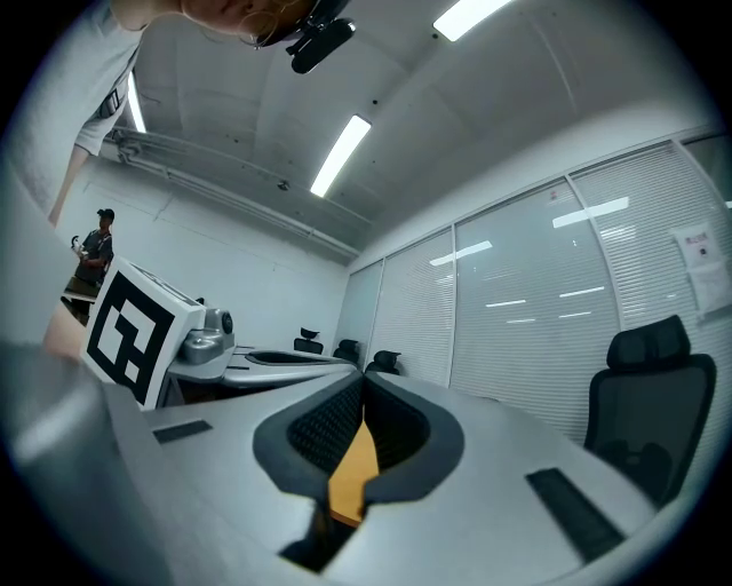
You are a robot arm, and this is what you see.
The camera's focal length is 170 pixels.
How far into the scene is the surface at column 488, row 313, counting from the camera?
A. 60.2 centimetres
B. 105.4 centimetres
B
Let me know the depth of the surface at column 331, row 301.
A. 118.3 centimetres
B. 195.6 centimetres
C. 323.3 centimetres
C
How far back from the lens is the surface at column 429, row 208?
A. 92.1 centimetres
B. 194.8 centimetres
B
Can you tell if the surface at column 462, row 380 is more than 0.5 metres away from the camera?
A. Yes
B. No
A
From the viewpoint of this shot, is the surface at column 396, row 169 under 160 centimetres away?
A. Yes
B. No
B
